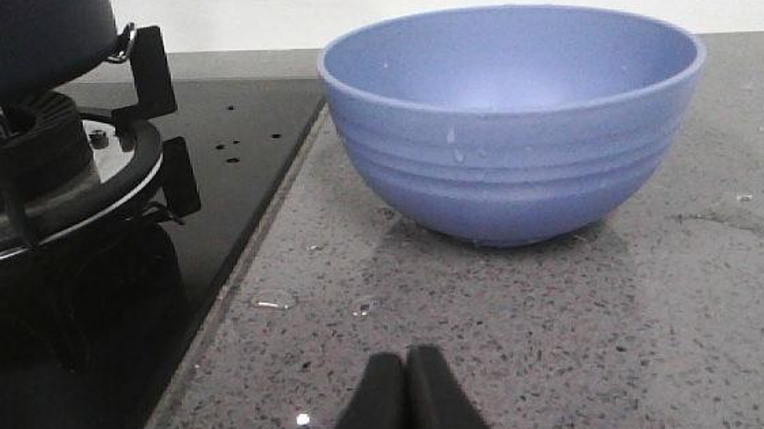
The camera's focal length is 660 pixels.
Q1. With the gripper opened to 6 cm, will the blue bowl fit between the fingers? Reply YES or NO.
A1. NO.

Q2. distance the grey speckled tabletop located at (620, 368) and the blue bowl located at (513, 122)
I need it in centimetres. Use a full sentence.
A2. Measured point to point, the grey speckled tabletop and the blue bowl are 8.4 cm apart.

